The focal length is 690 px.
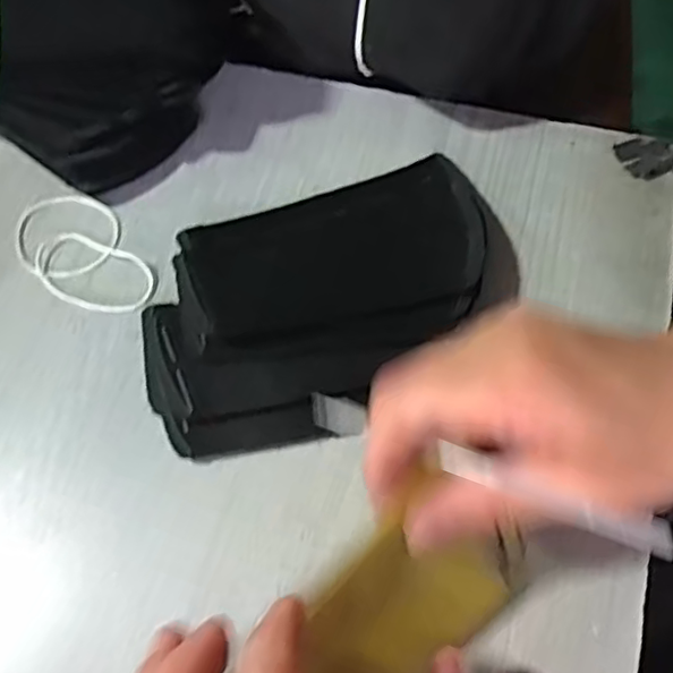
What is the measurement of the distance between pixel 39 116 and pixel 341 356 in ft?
0.642

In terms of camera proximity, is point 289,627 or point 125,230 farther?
point 125,230

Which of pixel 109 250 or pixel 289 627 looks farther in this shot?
pixel 109 250

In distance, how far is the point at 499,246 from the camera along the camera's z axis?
34.0cm

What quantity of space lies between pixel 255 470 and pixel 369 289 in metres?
0.097

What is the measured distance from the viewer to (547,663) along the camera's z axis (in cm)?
25.1

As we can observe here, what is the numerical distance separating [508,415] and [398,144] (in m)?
0.218

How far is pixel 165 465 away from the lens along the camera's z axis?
300 mm

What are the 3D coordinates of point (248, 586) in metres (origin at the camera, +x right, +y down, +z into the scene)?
(-0.036, 0.101, 0.275)

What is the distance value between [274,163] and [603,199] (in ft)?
0.574

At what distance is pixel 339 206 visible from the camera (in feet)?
1.168

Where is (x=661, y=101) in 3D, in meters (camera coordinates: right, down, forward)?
(0.665, -0.481, 1.400)

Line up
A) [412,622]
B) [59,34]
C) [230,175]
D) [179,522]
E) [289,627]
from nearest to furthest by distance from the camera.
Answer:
[289,627] → [412,622] → [179,522] → [59,34] → [230,175]

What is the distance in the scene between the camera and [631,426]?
0.670 ft

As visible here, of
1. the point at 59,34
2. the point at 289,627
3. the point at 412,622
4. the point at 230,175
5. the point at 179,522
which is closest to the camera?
the point at 289,627

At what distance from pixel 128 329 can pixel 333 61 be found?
0.612 feet

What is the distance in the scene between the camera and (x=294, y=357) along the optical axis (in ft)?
1.021

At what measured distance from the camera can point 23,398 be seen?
32.3 centimetres

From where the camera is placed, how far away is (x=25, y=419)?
1.044ft

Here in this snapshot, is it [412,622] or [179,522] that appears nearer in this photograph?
[412,622]

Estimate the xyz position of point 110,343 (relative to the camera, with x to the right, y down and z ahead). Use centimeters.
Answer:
(-10.7, 0.4, 33.3)

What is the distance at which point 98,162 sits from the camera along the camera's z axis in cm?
36.1

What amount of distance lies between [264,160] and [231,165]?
0.018m
